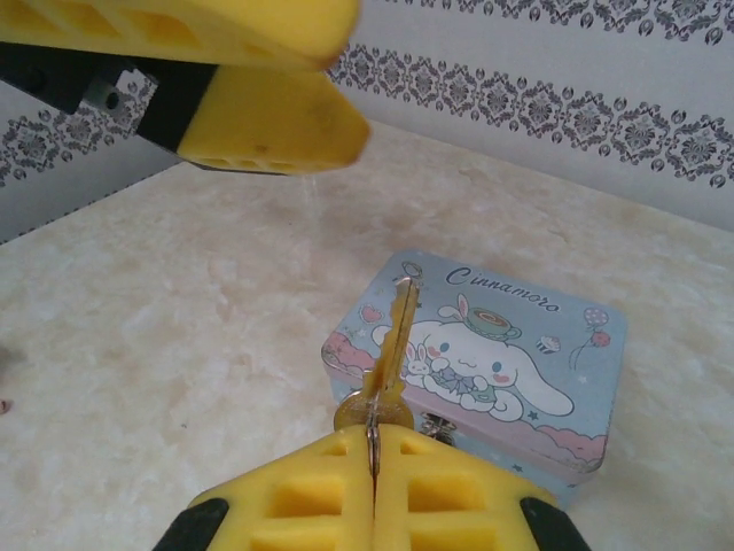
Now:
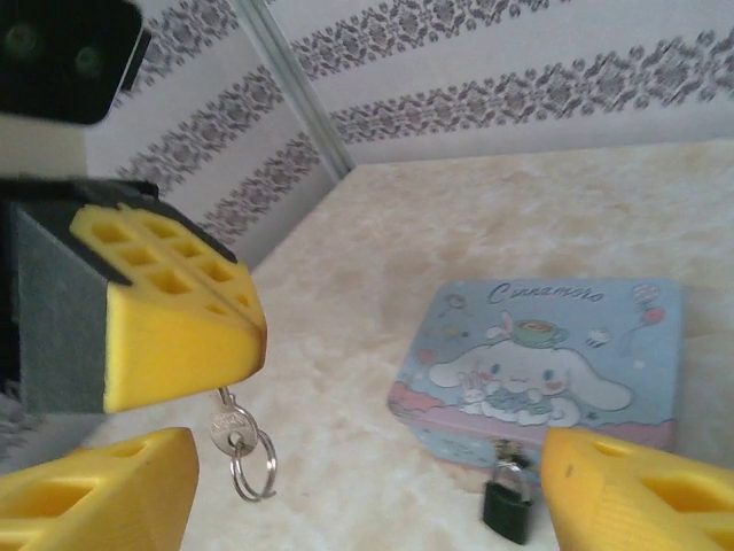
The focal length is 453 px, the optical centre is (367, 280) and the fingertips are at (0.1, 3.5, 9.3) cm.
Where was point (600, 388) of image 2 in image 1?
[544, 392]
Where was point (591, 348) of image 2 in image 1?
[540, 353]
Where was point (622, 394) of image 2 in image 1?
[563, 402]
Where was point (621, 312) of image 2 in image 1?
[572, 328]
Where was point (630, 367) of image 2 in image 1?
[573, 380]
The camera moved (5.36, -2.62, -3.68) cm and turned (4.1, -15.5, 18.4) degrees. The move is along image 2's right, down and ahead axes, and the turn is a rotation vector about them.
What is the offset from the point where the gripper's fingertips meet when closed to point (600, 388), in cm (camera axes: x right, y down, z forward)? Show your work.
In image 1: (544, 392)
Lens distortion: small
Without the rotation = (544, 392) rotated by (-4.1, 15.5, -18.4) degrees = (749, 353)
Disparity in x = 749 - 600 = 149 px
Pixels from centre = 749 - 367 = 382 px
Depth = (focal length * move right - pixels from centre * move ahead) / disparity = (453 * 5.36 - 382 * (-3.68)) / 149 = (2428.08 - (-1405.76)) / 149 = 3833.84 / 149 = 25.7 cm
Right of the camera = (x - centre x) * depth / focal length = (600 - 367) * 25.7 / 453 = 13.2 cm
Down from the camera = (y - centre y) * depth / focal length = (388 - 280) * 25.7 / 453 = 6.1 cm
From the fingertips = (right, down, depth) - fingertips = (13.2, 6.1, 25.7) - (0.1, 3.5, 9.3) = (13.1, 2.6, 16.4) cm
Would closing now pinch that exact spot? no
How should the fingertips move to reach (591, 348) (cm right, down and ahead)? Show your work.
In image 1: (540, 353)
Lens distortion: small
Without the rotation = (540, 353) rotated by (-4.1, 15.5, -18.4) degrees = (726, 310)
Disparity in x = 726 - 591 = 135 px
Pixels from centre = 726 - 367 = 359 px
Depth = (focal length * move right - pixels from centre * move ahead) / disparity = (453 * 5.36 - 359 * (-3.68)) / 135 = (2428.08 - (-1321.12)) / 135 = 3749.2 / 135 = 27.8 cm
Right of the camera ≈ 13.9 cm
Down from the camera ≈ 4.2 cm
From the fingertips = (right, down, depth) - fingertips = (13.9, 4.2, 27.8) - (0.1, 3.5, 9.3) = (13.8, 0.7, 18.5) cm
Would closing now pinch that exact spot? no
